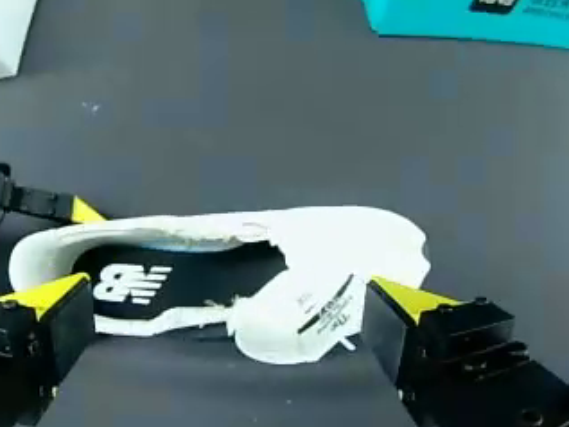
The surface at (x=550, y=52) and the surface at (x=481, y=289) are 31.3 cm apart.
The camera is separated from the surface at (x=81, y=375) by 28.1 cm.
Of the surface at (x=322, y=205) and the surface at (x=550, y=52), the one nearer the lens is the surface at (x=322, y=205).
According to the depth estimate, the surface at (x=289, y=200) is 32.0 cm from the camera.
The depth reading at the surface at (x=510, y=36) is 35.3 cm.
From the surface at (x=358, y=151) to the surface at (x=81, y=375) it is 31.7 cm.
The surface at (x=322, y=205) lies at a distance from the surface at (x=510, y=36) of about 30.5 cm.
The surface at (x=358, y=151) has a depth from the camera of 33.1 cm.
